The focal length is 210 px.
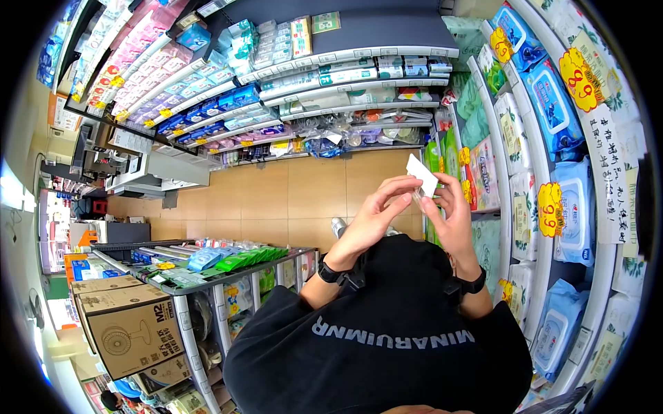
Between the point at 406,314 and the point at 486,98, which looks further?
the point at 486,98

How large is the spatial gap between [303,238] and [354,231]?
1422 millimetres

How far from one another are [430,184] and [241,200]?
183.1cm

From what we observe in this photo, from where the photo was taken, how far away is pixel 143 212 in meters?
2.20

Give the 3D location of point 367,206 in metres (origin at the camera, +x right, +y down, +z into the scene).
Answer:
(0.063, 0.001, 0.334)

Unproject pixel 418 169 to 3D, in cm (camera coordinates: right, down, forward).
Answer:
(16.7, -6.7, 36.3)

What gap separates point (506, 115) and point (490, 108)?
8.1cm

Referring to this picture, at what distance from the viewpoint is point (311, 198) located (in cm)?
170.0

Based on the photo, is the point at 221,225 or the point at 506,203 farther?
the point at 221,225

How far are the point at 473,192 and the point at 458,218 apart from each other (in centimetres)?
52.2

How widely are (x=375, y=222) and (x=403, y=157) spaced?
1406 mm

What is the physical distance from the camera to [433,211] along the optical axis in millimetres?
304

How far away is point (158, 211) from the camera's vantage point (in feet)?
7.38

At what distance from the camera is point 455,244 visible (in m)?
0.30

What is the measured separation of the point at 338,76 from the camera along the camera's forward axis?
0.78m

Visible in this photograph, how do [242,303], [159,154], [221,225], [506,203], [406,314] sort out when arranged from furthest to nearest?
[221,225] → [159,154] → [242,303] → [506,203] → [406,314]

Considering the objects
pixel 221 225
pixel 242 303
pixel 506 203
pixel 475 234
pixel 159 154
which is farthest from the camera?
pixel 221 225

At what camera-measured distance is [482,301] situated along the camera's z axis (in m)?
0.32

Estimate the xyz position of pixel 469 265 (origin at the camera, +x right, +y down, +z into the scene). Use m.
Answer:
(0.245, 0.103, 0.300)

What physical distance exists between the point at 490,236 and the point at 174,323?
1.01m

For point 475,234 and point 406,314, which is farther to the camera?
point 475,234

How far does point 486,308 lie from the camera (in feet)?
1.01

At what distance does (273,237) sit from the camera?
1.77m
